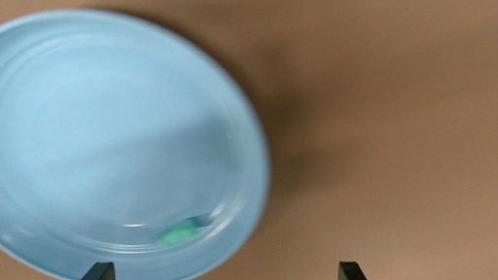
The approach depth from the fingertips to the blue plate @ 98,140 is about 3 inches.
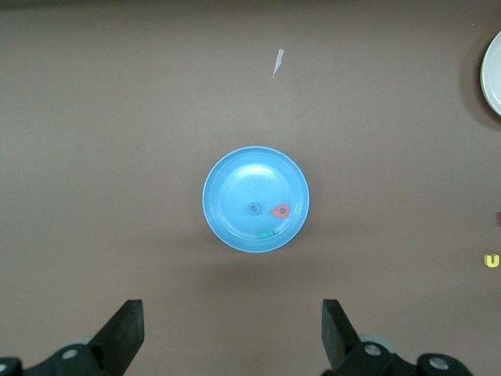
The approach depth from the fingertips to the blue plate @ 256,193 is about 17 inches.
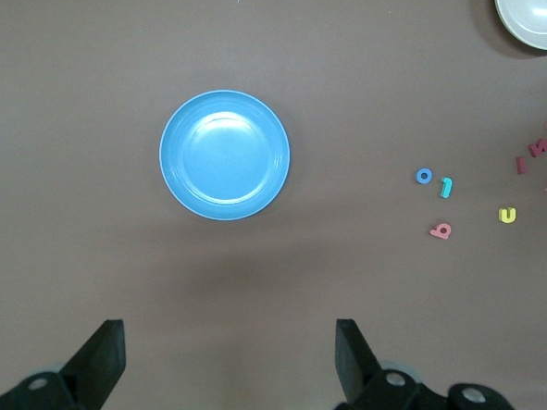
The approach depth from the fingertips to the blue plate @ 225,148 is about 16 inches.
